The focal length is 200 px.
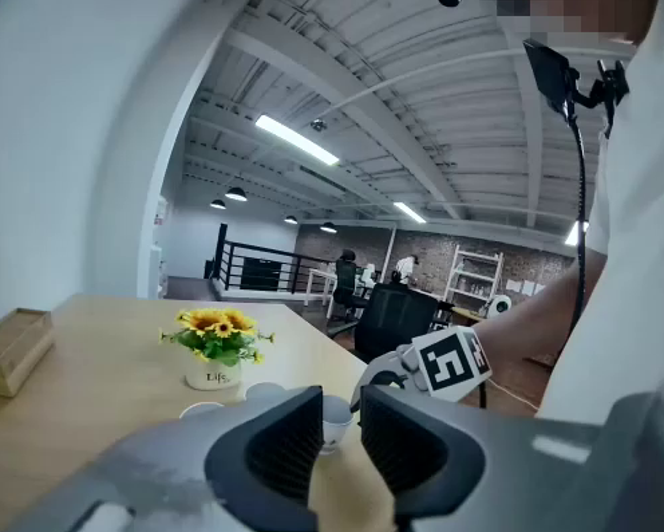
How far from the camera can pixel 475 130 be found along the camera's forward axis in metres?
1.74

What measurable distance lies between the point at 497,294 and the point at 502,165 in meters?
2.33

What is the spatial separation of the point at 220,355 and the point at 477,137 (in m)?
2.91

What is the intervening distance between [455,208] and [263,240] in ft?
14.62

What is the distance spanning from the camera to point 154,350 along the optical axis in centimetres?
39.3

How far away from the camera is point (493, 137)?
170.4cm

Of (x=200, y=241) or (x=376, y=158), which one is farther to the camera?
(x=200, y=241)

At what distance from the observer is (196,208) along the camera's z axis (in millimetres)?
4250

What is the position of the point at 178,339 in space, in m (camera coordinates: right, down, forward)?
(-0.321, 0.149, 0.346)

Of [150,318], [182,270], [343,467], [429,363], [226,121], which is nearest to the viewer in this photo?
[429,363]

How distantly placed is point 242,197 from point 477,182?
4.15 metres

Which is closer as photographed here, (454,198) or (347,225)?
(454,198)

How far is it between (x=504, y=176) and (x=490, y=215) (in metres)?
1.40

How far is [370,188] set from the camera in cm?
388.2

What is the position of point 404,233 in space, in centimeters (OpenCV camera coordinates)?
(169.8, -76.4, 455.9)

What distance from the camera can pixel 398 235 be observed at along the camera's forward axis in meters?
4.65

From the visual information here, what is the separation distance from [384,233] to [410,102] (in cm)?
317.4

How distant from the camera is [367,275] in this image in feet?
11.48

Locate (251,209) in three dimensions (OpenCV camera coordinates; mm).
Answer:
(-2043, -1444, 4874)

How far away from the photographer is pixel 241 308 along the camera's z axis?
0.87m

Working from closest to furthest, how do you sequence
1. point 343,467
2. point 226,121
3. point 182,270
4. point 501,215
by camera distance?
1. point 343,467
2. point 226,121
3. point 501,215
4. point 182,270

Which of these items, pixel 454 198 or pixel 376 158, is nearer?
pixel 376 158

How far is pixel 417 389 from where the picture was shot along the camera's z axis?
0.22 meters
